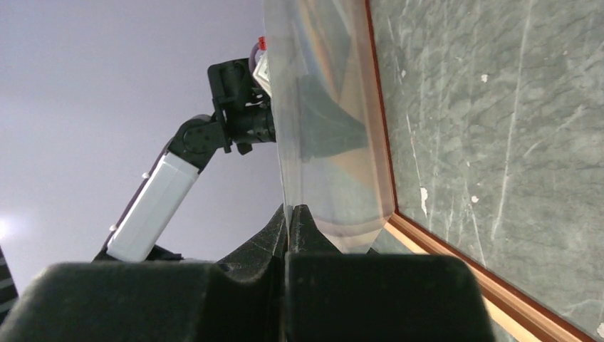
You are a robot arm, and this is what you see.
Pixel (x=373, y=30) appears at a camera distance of 35.6 centimeters.
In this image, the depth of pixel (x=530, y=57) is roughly 17.2 centimeters.
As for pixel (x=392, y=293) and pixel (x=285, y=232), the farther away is pixel (x=285, y=232).
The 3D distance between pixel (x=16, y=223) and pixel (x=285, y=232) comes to 96.5 centimeters.
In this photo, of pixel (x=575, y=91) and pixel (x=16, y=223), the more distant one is pixel (x=16, y=223).
